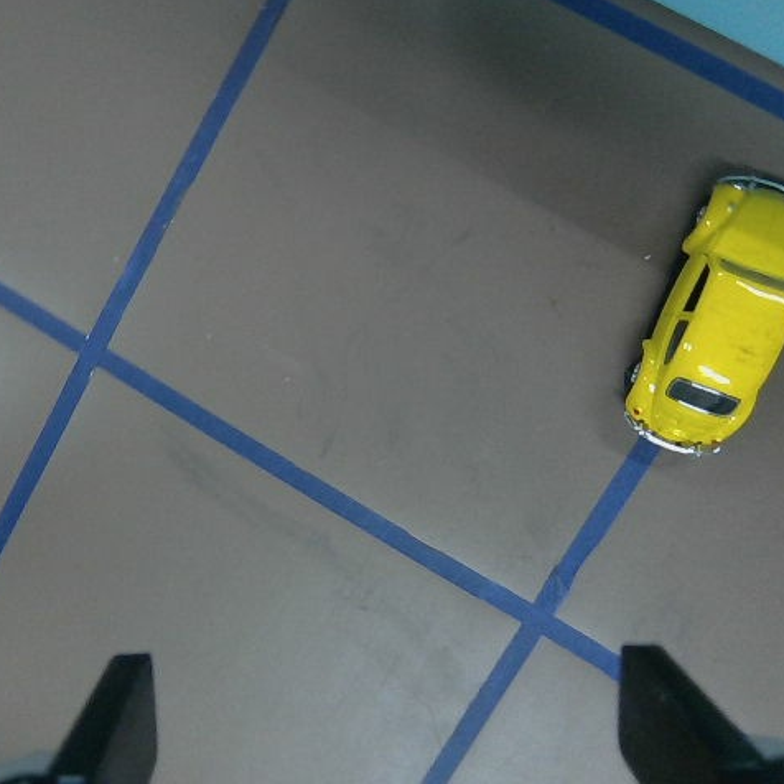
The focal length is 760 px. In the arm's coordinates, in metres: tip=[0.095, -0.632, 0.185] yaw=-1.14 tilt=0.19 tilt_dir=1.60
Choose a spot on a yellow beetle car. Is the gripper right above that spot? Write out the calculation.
Yellow beetle car: pixel (755, 244)
Spot straight below the gripper: (426, 506)
Error right in the picture ≈ 0.130 m
Error up in the picture ≈ 0.109 m
Picture right, in the arm's axes = (cos(yaw), sin(yaw)) = (cos(-1.14), sin(-1.14)) = (0.418, -0.909)
Picture up, in the arm's axes = (-sin(yaw), cos(yaw)) = (0.909, 0.418)
Move = error right × picture right + error up × picture up = 0.130 × (0.418, -0.909) + 0.109 × (0.909, 0.418) = (0.153, -0.073) m
Goal = tip + move = (0.095, -0.632) + (0.153, -0.073) = (0.248, -0.705) m
Distance to move = √(0.153² + (-0.073)²) = 0.170 m
Lined up (within 0.02 m)? 0.170 ≥ 0.02, so no
